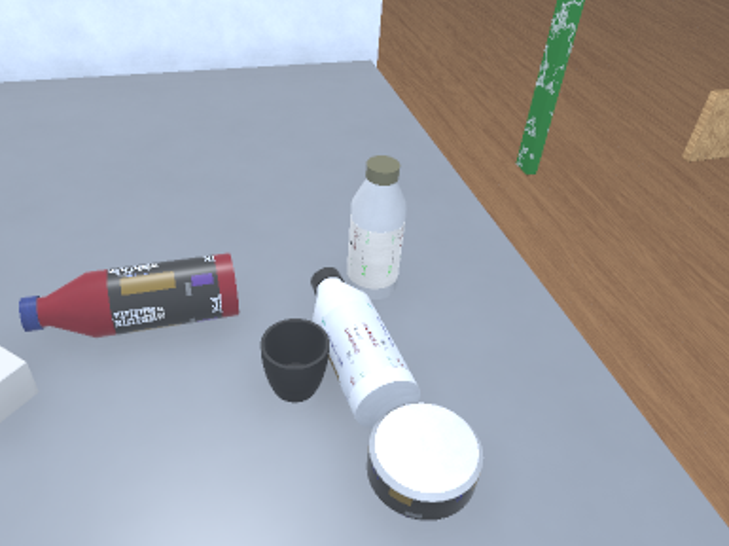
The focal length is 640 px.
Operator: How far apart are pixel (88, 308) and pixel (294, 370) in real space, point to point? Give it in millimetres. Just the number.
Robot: 188
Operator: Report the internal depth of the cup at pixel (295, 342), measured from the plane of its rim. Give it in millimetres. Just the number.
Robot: 46
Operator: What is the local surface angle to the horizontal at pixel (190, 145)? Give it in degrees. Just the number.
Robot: 0
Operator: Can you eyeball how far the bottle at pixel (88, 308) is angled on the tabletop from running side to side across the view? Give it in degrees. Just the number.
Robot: 17
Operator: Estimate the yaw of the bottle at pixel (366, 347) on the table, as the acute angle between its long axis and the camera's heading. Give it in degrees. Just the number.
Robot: 24
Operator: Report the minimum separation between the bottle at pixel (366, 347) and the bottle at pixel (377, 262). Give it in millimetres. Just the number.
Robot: 15
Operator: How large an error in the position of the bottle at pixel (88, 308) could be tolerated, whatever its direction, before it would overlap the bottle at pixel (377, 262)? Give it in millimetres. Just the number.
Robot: 113
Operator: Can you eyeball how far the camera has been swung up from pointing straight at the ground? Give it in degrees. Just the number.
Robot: 49
